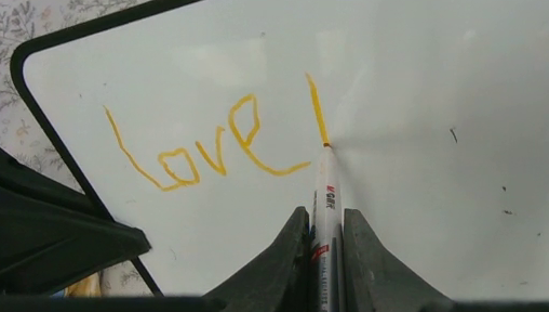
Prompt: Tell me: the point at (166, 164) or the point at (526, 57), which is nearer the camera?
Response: Of the point at (166, 164) and the point at (526, 57), the shallower in depth is the point at (526, 57).

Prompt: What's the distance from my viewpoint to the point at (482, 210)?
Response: The point at (482, 210) appears at a camera distance of 206 millimeters.

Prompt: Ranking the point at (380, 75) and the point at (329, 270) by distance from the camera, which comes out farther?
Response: Looking at the point at (380, 75) and the point at (329, 270), the one further back is the point at (380, 75).

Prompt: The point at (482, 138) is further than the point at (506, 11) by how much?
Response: Relative to the point at (506, 11), the point at (482, 138) is further back by 26 millimeters.

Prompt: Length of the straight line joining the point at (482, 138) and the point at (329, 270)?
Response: The point at (329, 270) lies at a distance from the point at (482, 138) of about 112 millimeters.

